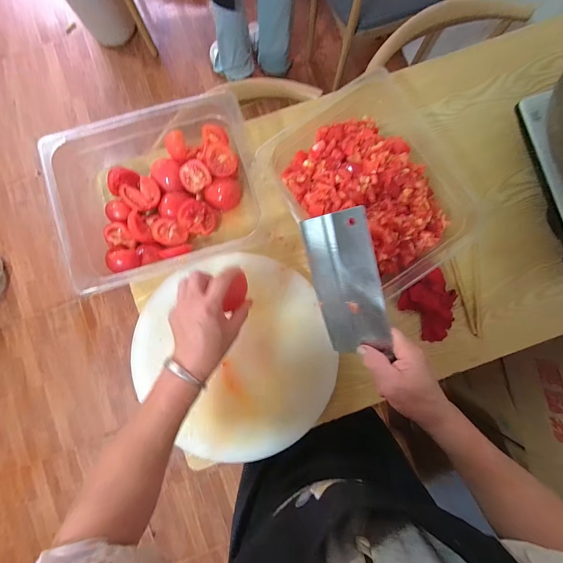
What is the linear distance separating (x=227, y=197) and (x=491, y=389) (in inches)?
43.22

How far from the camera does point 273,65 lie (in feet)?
3.989

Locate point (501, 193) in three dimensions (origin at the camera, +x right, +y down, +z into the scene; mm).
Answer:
(420, -168, 539)

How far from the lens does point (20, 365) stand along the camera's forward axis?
1.203 m

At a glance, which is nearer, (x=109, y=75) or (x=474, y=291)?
(x=474, y=291)

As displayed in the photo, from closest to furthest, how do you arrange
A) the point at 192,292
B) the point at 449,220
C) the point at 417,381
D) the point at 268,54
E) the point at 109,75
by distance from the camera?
the point at 417,381
the point at 192,292
the point at 449,220
the point at 268,54
the point at 109,75

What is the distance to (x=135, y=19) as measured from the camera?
122.2cm

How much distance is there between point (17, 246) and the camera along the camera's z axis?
1262mm

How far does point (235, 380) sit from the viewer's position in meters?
0.510

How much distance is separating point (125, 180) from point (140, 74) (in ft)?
3.860

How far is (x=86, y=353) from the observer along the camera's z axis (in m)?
1.236

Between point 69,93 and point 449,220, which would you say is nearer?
point 449,220

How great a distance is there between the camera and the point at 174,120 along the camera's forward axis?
1.556 ft

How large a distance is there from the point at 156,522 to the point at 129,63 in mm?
2043

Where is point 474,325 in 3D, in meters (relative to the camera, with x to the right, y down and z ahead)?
(0.364, 0.083, 0.533)

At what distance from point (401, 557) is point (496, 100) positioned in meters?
0.737

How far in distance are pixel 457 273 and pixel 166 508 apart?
4.754 ft

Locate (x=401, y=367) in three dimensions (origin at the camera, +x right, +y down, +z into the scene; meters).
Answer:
(0.144, 0.103, 0.339)

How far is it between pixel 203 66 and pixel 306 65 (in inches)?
19.01

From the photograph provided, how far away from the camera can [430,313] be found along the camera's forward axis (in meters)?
0.517

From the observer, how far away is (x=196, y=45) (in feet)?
4.384

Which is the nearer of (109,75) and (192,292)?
(192,292)

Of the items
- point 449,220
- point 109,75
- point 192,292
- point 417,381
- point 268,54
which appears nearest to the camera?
point 417,381
